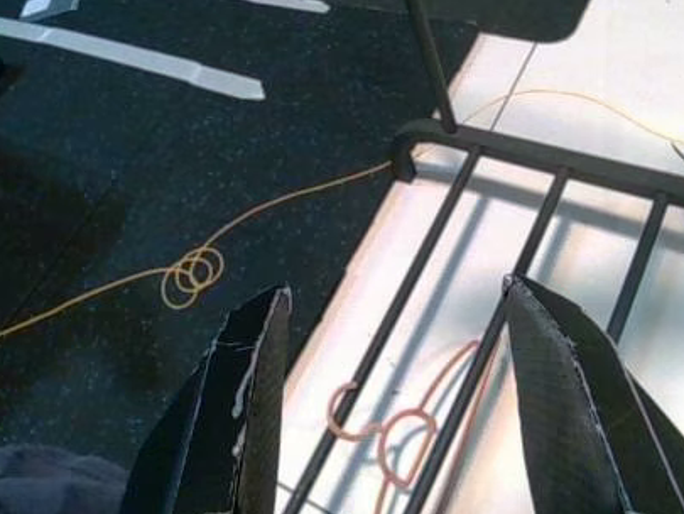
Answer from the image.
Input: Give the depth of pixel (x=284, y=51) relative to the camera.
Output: approx. 1.089 metres
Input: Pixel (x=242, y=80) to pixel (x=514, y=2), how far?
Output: approx. 0.439 metres
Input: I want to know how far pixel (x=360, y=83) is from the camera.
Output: approx. 1.009 metres
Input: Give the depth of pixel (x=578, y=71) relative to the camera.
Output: approx. 0.923 metres
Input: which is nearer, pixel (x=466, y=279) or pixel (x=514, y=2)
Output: pixel (x=466, y=279)
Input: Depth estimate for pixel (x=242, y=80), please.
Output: approx. 1.084 metres
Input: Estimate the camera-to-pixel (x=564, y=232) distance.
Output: approx. 0.818 metres
